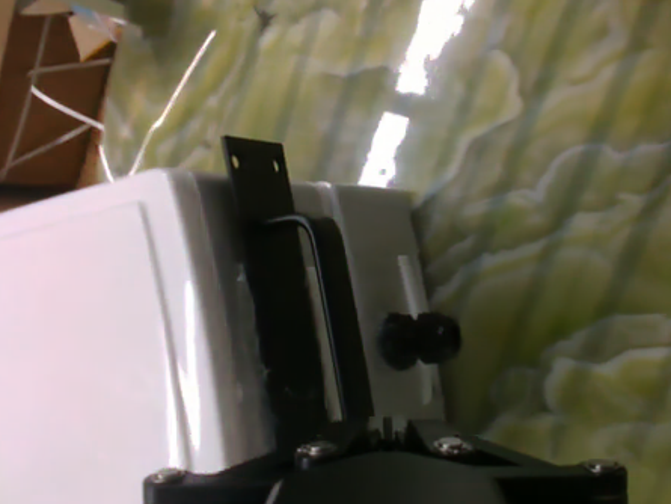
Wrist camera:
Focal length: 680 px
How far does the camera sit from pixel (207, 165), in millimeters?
493 mm
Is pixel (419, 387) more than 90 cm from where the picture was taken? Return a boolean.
false
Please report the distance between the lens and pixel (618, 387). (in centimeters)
35.9 cm
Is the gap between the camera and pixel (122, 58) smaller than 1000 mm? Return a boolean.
true
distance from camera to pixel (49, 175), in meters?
1.602 m
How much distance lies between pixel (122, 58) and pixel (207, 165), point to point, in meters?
0.092 m
